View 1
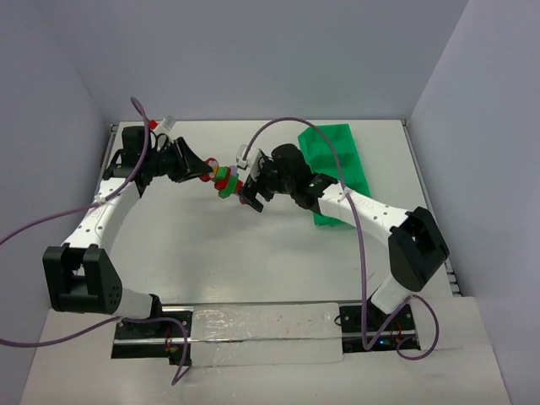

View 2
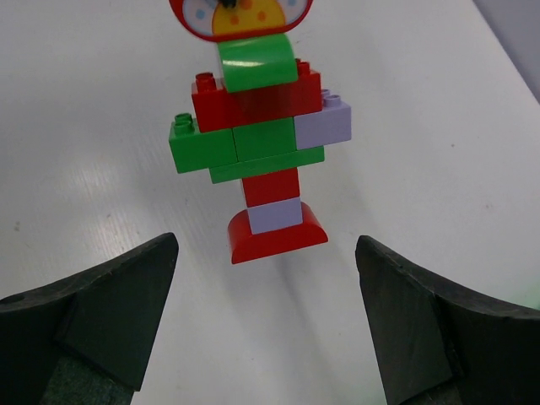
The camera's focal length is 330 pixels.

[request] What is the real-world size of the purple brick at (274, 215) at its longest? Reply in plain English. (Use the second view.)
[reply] Probably 1.2 in.
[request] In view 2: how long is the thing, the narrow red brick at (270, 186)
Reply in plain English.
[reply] Roughly 1.2 in.
